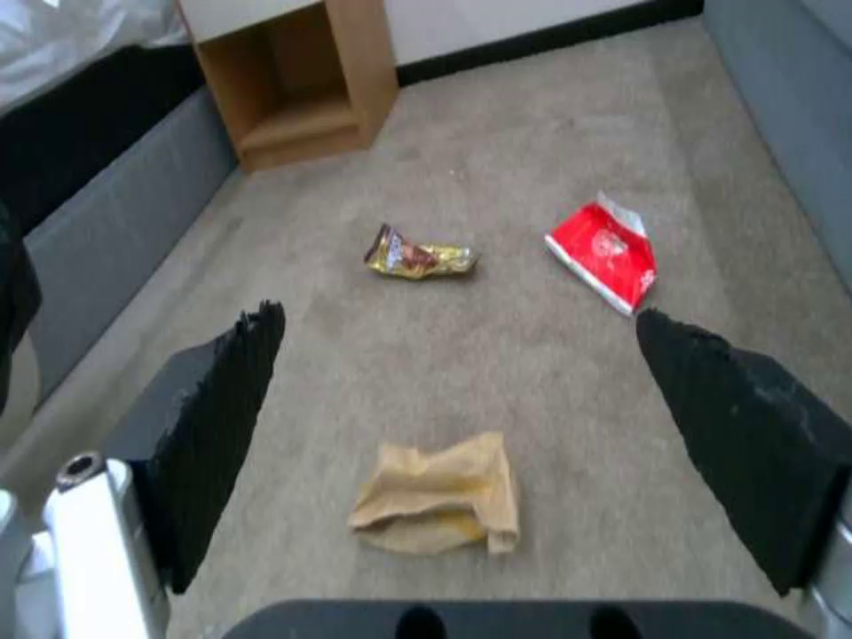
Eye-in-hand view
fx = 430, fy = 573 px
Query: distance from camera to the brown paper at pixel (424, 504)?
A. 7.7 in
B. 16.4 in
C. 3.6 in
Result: B. 16.4 in
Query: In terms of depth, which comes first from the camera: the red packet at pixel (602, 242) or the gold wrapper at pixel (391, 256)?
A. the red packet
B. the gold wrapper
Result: A. the red packet
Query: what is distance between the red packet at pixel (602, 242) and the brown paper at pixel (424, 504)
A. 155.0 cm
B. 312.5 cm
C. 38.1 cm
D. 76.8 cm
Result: C. 38.1 cm
